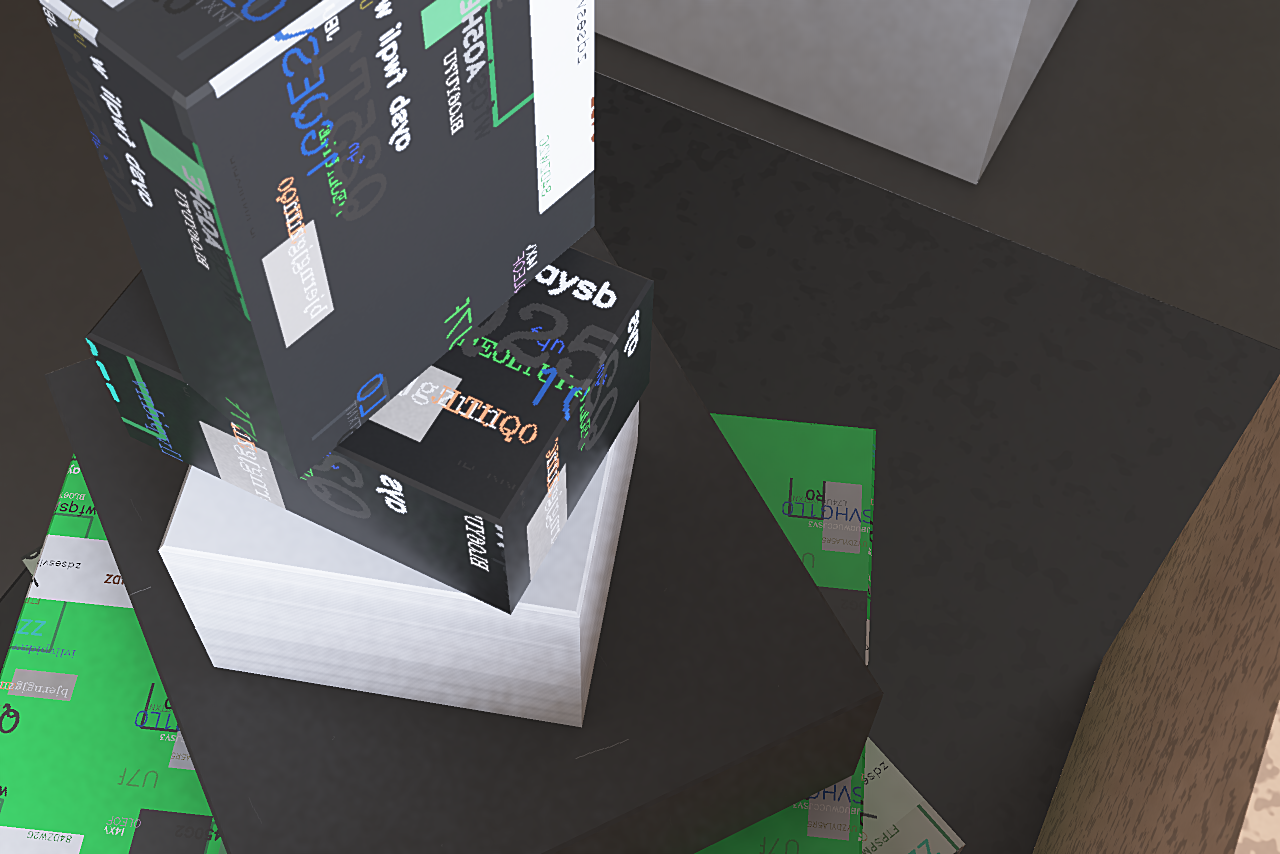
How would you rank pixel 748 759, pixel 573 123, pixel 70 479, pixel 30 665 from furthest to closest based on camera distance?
pixel 70 479 → pixel 30 665 → pixel 748 759 → pixel 573 123

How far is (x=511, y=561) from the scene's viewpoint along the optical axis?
0.281 m

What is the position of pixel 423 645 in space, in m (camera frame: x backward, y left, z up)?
(-0.318, 0.041, -0.042)

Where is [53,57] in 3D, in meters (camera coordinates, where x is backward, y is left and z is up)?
(-1.794, 0.631, 0.397)

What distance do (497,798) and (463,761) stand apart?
0.011 m

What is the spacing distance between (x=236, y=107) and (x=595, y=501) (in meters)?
0.125

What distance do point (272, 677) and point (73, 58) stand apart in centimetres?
16.6

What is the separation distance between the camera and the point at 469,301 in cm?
27.8

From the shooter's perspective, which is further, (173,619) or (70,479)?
(70,479)

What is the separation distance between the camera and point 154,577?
0.357 meters

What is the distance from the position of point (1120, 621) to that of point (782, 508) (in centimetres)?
10.5

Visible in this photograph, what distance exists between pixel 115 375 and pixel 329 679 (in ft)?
0.271

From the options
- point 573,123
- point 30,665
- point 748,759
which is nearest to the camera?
point 573,123

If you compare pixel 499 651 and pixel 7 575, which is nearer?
pixel 499 651

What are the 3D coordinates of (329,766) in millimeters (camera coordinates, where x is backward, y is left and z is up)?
(-335, 62, -68)

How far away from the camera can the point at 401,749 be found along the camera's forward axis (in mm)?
337

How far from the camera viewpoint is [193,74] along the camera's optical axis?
19.8cm

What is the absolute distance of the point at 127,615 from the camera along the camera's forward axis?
406mm

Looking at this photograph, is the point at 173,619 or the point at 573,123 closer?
the point at 573,123

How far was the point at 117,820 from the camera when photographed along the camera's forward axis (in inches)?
14.91

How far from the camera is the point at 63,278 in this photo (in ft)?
5.376

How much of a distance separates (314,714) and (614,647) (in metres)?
0.063

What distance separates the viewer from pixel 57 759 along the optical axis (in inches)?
15.20
